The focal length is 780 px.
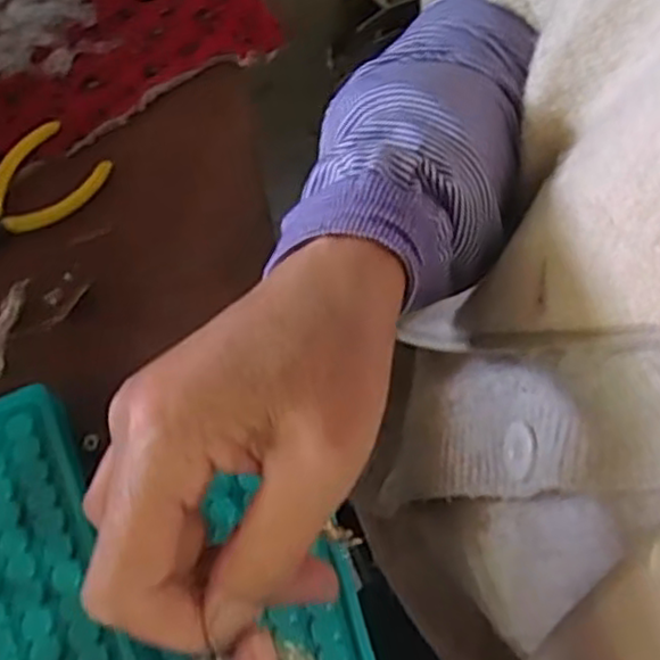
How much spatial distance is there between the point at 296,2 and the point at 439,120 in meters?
0.468

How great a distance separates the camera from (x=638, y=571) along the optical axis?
0.267 m

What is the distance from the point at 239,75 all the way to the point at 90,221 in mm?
130

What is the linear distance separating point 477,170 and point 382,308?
8.1 centimetres

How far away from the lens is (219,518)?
24.9cm

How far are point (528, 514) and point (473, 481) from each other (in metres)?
0.032

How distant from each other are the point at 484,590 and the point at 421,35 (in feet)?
0.838

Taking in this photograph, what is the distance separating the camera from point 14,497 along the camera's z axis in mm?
333

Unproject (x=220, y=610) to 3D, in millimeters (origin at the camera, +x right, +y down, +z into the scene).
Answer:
(-31, 78, 226)

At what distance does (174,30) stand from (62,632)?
0.332 metres

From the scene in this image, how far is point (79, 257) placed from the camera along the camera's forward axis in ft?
1.306

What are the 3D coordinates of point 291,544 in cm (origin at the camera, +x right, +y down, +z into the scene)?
(-1.1, 6.0, 22.3)

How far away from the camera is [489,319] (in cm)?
32.4

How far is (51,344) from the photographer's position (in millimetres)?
385

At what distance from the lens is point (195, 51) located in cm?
45.3

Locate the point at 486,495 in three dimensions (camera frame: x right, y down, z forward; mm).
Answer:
(71, 75, 362)

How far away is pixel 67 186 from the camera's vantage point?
42.0 cm

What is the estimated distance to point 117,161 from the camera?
1.406 ft
